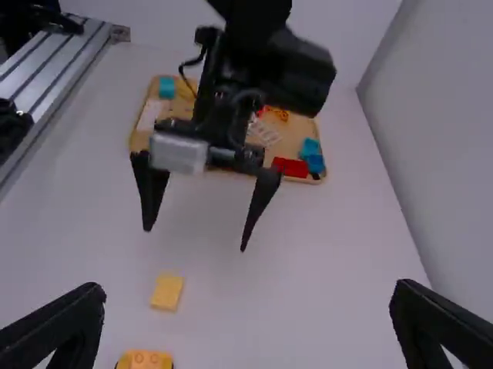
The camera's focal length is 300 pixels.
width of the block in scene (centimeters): 3.3
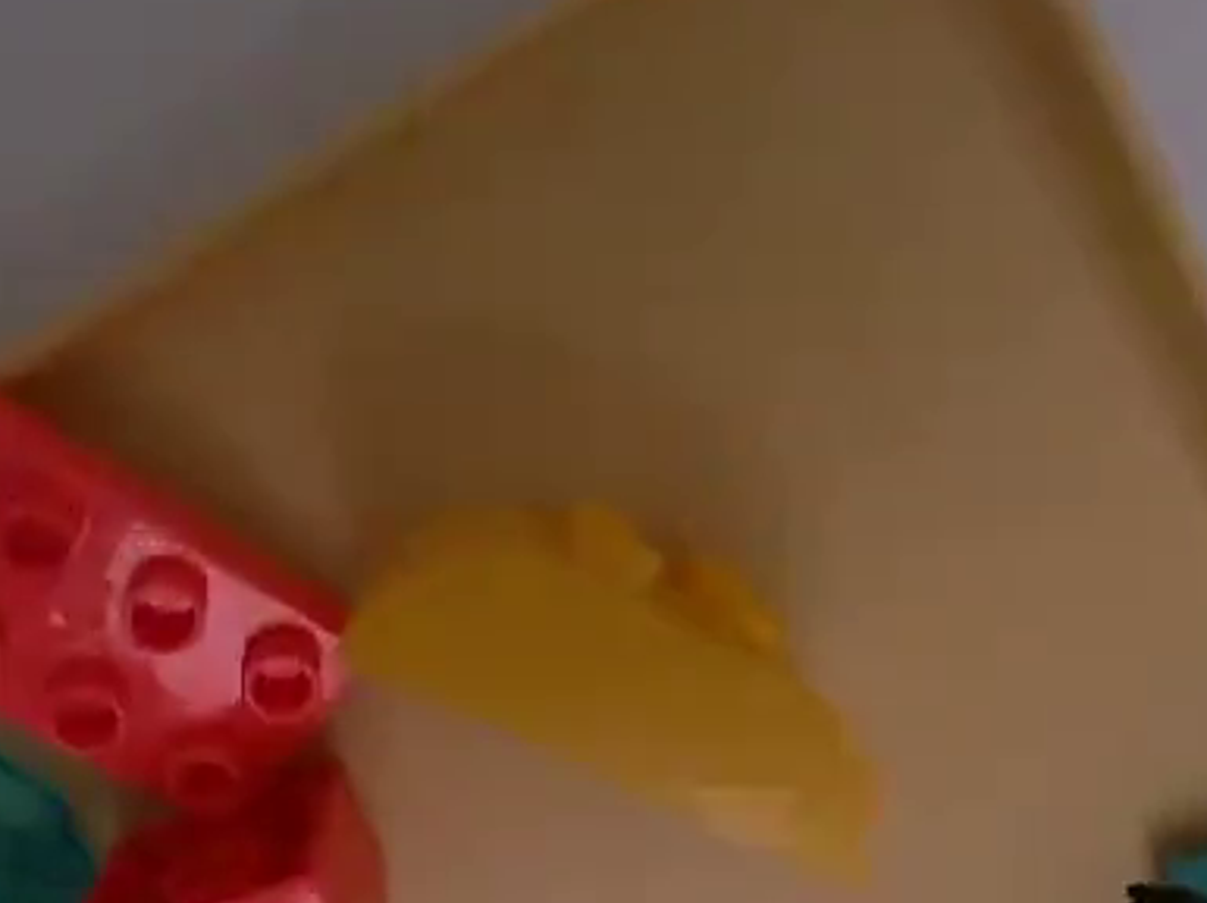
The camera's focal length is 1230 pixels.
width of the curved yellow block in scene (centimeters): 2.9
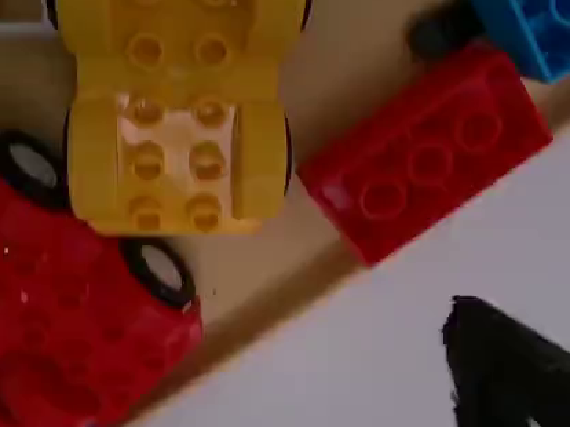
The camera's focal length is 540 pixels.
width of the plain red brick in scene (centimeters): 3.8
